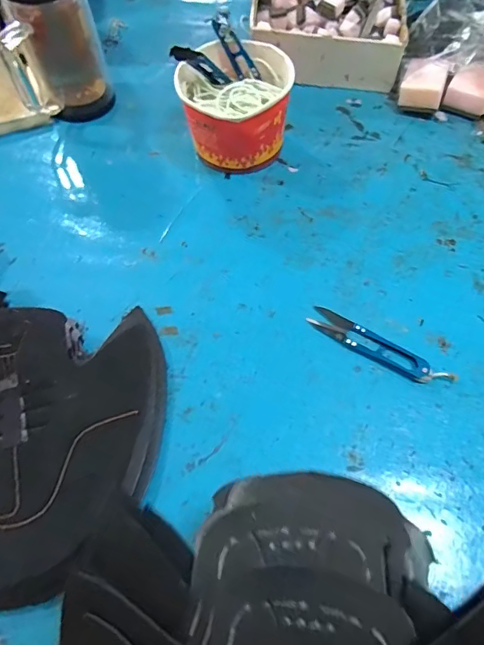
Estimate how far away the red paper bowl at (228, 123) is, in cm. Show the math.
Edge pixels: (244, 41), (244, 173)
Physical span ≈ 13.7 cm
Apparent span = 173 - 41 = 132 px
Focal length ≈ 470 px
Depth = focal length · physical span / apparent span = 470 · 13.7 / 132 = 48.8 cm
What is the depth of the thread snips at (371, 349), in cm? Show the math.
Edge pixels: (313, 307), (453, 380)
Physical span ≈ 12.9 cm
Apparent span = √((453 - 313)² + (380 - 307)²) = 158 px
Depth = focal length · physical span / apparent span = 470 · 12.9 / 158 = 38.4 cm
